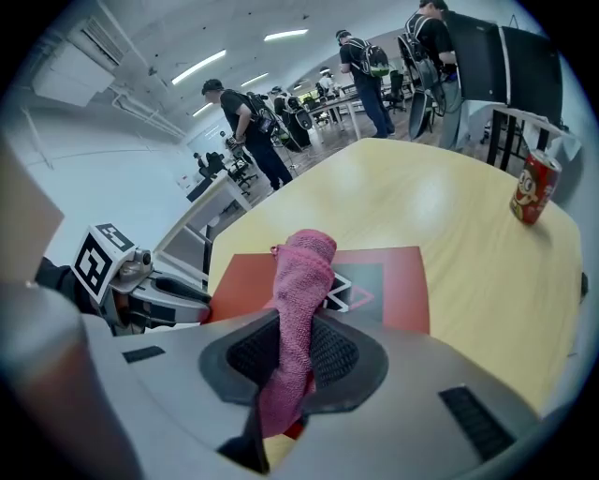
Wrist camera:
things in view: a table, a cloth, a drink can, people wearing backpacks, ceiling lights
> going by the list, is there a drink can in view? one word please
yes
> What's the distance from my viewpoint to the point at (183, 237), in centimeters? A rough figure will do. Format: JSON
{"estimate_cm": 162}
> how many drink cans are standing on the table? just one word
one
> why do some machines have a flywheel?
it stores spinning energy so the machine runs more smoothly.
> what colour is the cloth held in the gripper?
dusty pink
